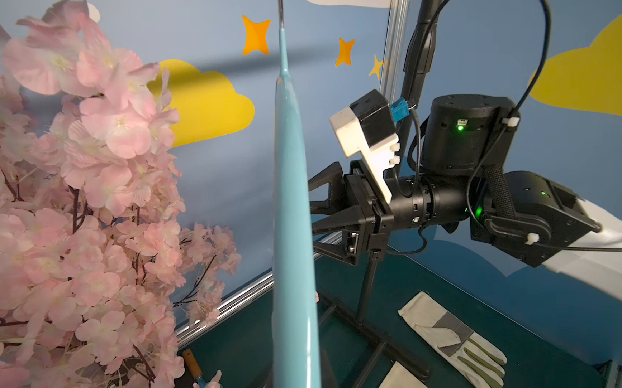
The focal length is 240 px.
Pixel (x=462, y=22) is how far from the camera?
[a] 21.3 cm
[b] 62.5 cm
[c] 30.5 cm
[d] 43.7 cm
[b]
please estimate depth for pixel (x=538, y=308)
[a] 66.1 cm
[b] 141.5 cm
[a]
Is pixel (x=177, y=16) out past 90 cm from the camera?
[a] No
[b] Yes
[a]
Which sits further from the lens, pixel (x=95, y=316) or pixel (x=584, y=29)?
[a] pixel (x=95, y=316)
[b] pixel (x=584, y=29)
[b]
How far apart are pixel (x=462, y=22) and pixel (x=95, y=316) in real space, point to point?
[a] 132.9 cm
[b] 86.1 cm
[b]
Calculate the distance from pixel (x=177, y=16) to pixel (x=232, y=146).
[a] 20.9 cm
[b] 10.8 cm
[a]
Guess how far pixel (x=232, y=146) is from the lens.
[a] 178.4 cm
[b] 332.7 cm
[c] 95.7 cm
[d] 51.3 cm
[d]
